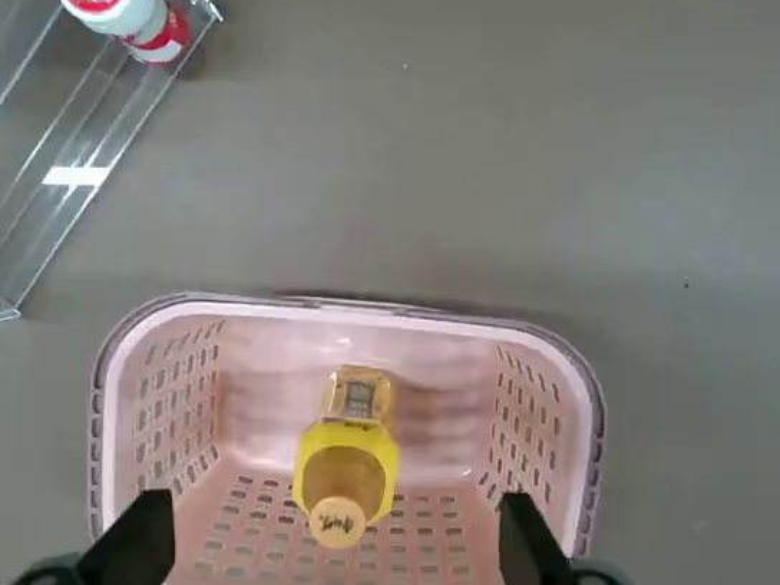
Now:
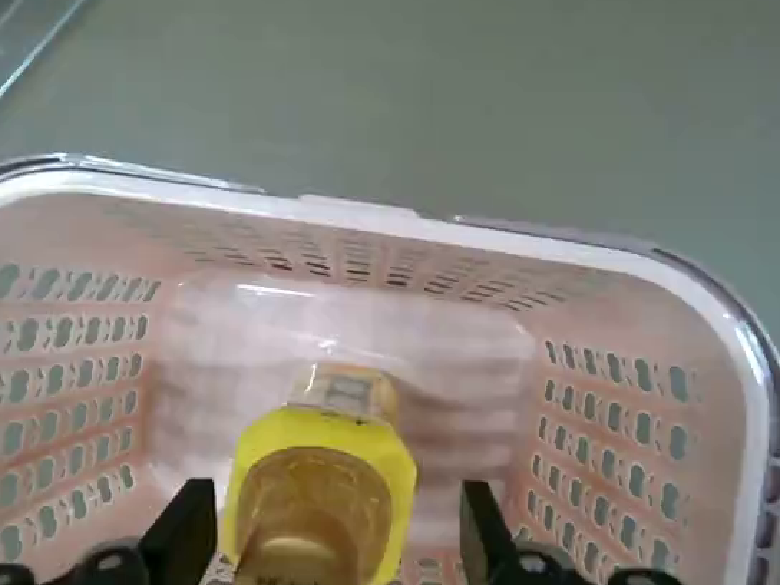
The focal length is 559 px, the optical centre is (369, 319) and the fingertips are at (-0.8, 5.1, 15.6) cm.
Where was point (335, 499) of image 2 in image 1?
[353, 475]
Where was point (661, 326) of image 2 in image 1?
[542, 362]
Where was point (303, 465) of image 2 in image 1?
[336, 456]
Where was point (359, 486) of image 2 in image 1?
[365, 468]
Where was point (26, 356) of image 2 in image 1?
[160, 391]
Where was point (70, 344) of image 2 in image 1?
[180, 377]
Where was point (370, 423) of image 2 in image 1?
[372, 428]
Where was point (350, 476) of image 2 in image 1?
[362, 461]
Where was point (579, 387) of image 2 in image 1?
[515, 382]
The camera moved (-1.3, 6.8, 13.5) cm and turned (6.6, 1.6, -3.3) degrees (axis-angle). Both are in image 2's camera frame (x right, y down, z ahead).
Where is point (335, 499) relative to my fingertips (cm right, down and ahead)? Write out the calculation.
Match in image 1: (353, 475)
Lens distortion: small
With the camera's turn undone = (353, 475) rotated by (-6.6, -1.6, 3.3) degrees = (325, 546)
Parallax in y = 546 − 499 = 47 px
Pixels from centre = 546 − 319 = 227 px
Depth = (focal length × move down − pixels from centre × move ahead) ÷ parallax = (559 × 6.8 − 227 × 13.5) ÷ 47 = (3801.2 − 3064.5) ÷ 47 = 736.7 ÷ 47 = 15.7 cm
Right of the camera = (x − centre x) × depth ÷ focal length = (335 − 369) × 15.7 ÷ 559 = -1.0 cm
Down from the camera = (y − centre y) × depth ÷ focal length = (499 − 319) × 15.7 ÷ 559 = 5.1 cm
From the fingertips = (right, down, depth) − fingertips = (-1.0, 5.1, 15.7) − (-0.8, 5.1, 15.6) = (-0.2, 0.0, 0.1) cm
Between the fingers? yes
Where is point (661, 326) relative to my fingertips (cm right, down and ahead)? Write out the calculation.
Match in image 1: (542, 362)
Lens distortion: small
With the camera's turn undone = (542, 362) rotated by (-6.6, -1.6, 3.3) degrees = (523, 437)
Parallax in x = 523 − 661 = -138 px
Pixels from centre = 523 − 369 = 154 px
Depth = (focal length × move right − pixels from centre × move ahead) ÷ parallax = (559 × (-1.3) − 154 × 13.5) ÷ (-138) = (-726.7 − 2079) ÷ (-138) = -2805.7 ÷ (-138) = 20.3 cm
Right of the camera = (x − centre x) × depth ÷ focal length = (661 − 369) × 20.3 ÷ 559 = 10.6 cm
Down from the camera = (y − centre y) × depth ÷ focal length = (326 − 319) × 20.3 ÷ 559 = 0.3 cm
From the fingertips = (right, down, depth) − fingertips = (10.6, 0.3, 20.3) − (-0.8, 5.1, 15.6) = (11.4, -4.8, 4.7) cm
Between the fingers? no
